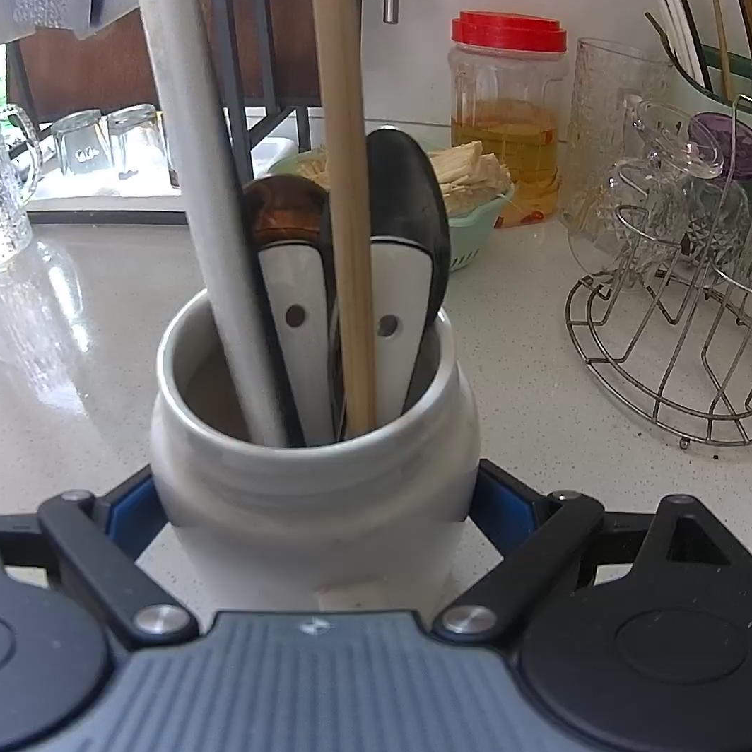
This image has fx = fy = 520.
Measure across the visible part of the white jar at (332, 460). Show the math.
Physical size ≈ 6.9 cm
Endpoints: (151, 444), (475, 473)
Size in the image = √((475 − 151)² + (473 − 444)²) = 325 px
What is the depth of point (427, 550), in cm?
10.5
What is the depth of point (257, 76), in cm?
40.2
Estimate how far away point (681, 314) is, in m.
0.29
